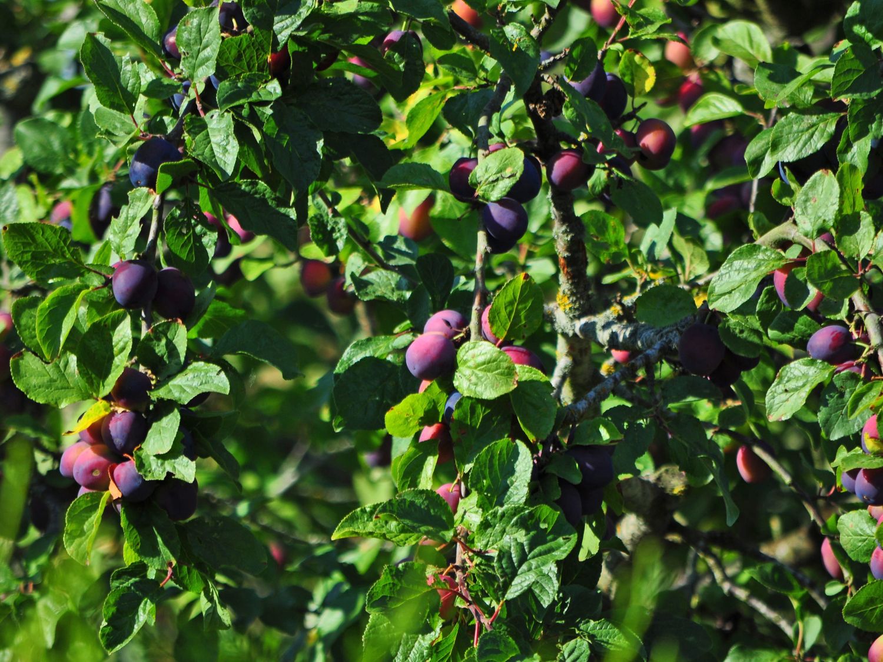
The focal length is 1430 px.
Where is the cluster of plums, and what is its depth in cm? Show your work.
Pixel: (118, 451)
Endpoints: (111, 389), (171, 518)
Size in pixels = sqrt((171 - 111)**2 + (518 - 389)**2) = 142 px
Actual size ~ 7.3 cm
Depth = focal length * actual size / size in pixels = 1430 * 7.3 / 142 = 73.5 cm
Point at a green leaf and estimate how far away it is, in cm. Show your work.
Pixel: (401, 519)
Endpoints: (337, 526), (451, 514)
Size in pixels = sqrt((451 - 337)**2 + (526 - 514)**2) = 115 px
Actual size ~ 5.4 cm
Depth = focal length * actual size / size in pixels = 1430 * 5.4 / 115 = 67.1 cm
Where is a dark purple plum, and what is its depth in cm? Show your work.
Pixel: (504, 223)
Endpoints: (501, 252), (507, 198)
Size in pixels = sqrt((507 - 501)**2 + (252 - 198)**2) = 54 px
Actual size ~ 2.9 cm
Depth = focal length * actual size / size in pixels = 1430 * 2.9 / 54 = 76.8 cm
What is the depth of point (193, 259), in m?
0.776
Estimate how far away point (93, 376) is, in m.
0.718
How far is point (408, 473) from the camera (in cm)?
74.4
